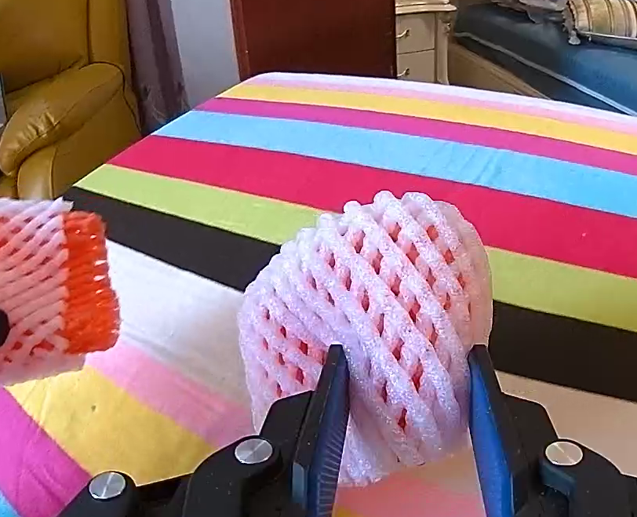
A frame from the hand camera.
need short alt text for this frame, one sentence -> A black gripper holds a pink foam mesh sleeve over a colorful striped tablecloth.
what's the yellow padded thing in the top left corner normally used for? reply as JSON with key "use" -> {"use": "sitting on"}
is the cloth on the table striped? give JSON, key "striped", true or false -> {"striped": true}
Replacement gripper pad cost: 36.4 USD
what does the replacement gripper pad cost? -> 36.4 USD
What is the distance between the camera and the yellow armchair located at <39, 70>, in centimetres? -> 132.0
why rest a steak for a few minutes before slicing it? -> So it keeps more of its juices
